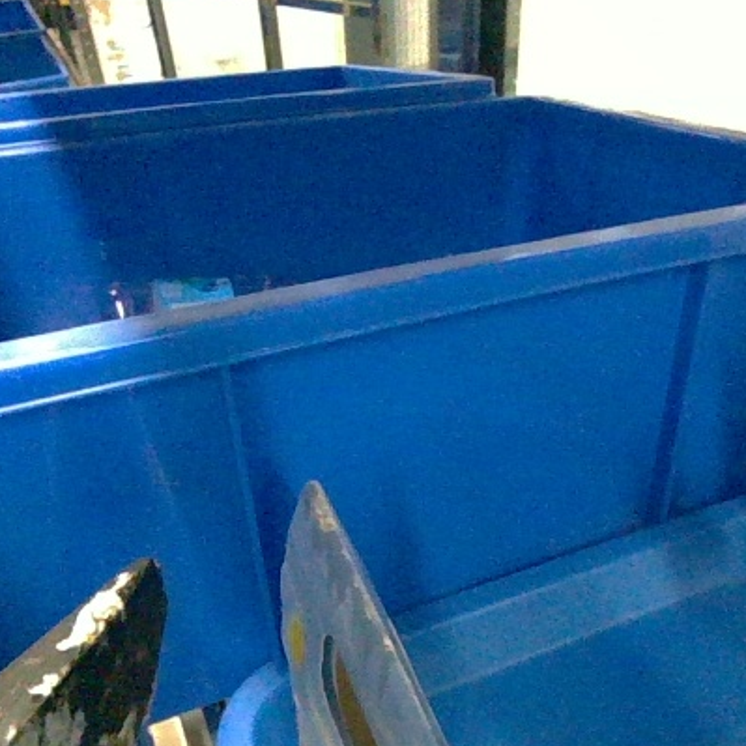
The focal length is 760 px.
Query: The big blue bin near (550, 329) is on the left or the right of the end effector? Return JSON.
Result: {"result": "right"}
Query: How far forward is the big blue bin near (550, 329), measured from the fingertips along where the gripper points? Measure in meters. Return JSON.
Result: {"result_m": 0.18}
